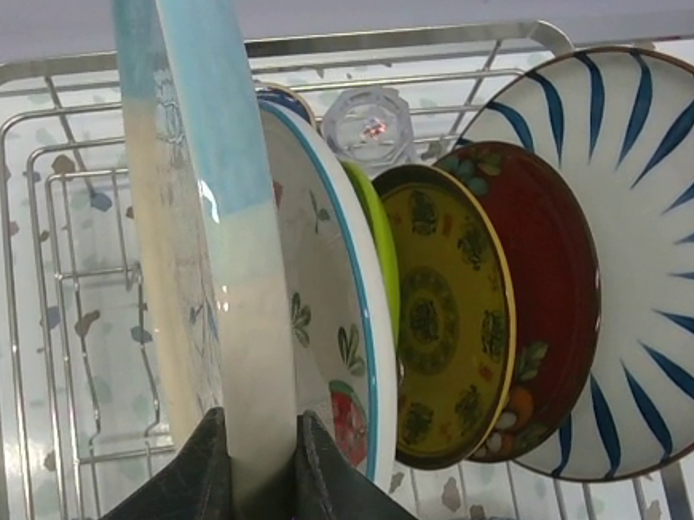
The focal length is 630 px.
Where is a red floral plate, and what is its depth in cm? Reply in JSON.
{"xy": [533, 209], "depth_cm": 28.0}
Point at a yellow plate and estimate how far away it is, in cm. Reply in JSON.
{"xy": [458, 326], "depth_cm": 29.7}
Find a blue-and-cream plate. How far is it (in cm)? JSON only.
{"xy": [661, 157], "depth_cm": 26.4}
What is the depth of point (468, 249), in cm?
28.4
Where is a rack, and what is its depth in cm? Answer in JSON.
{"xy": [78, 436], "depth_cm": 37.8}
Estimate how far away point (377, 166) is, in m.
0.322
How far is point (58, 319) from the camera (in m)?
0.389
